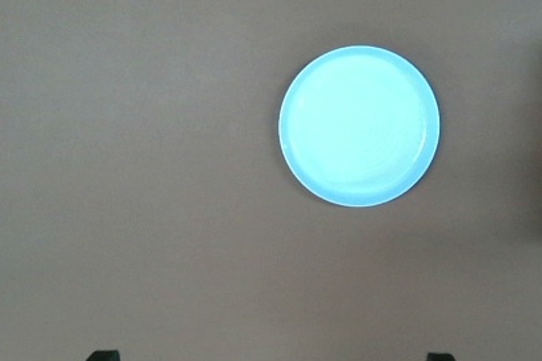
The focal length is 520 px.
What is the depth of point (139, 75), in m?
0.617
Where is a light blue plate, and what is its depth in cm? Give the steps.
Position in the image: (358, 128)
Edges: (283, 101), (435, 151)
Size in pixels = sqrt((435 - 283)^2 + (151 - 101)^2) = 160 px
Actual size ≈ 18.7 cm
Depth = focal length * actual size / size in pixels = 520 * 18.7 / 160 = 60.8 cm
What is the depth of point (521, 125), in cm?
61.1
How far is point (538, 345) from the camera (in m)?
0.651
